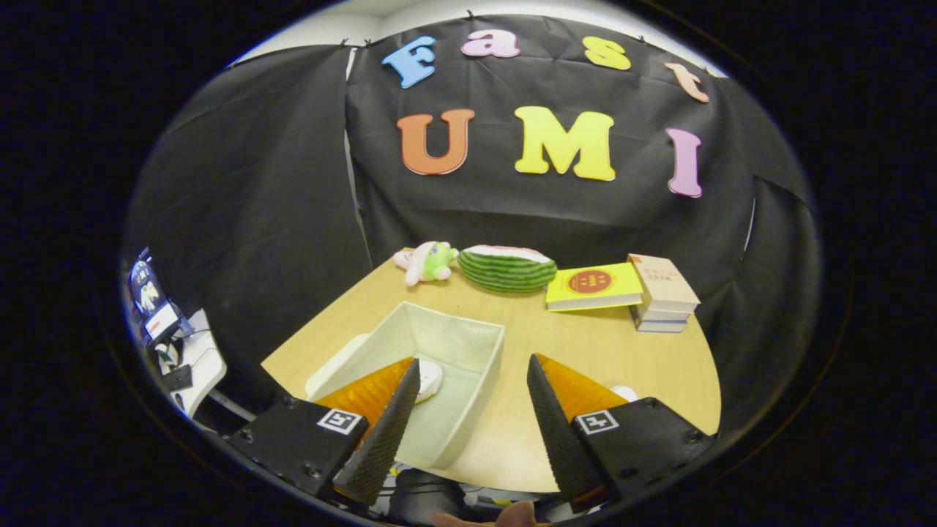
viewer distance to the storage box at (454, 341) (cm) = 41
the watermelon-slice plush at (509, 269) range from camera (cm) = 66
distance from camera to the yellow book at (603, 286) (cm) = 60
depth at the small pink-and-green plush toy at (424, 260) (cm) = 73
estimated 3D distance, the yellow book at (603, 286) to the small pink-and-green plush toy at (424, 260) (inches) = 21
